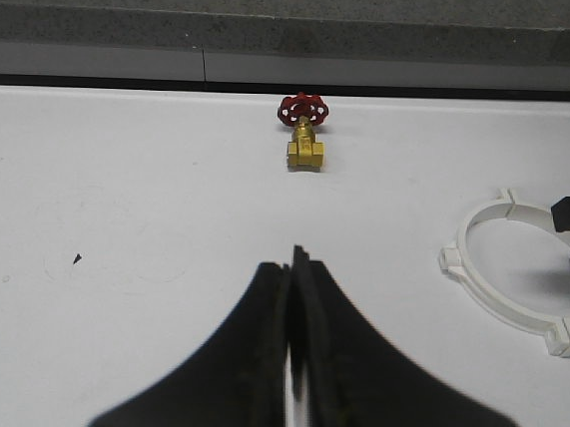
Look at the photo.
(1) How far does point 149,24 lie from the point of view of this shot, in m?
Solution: 0.482 m
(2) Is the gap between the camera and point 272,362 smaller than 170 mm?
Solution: yes
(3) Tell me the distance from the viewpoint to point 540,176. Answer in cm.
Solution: 48.7 cm
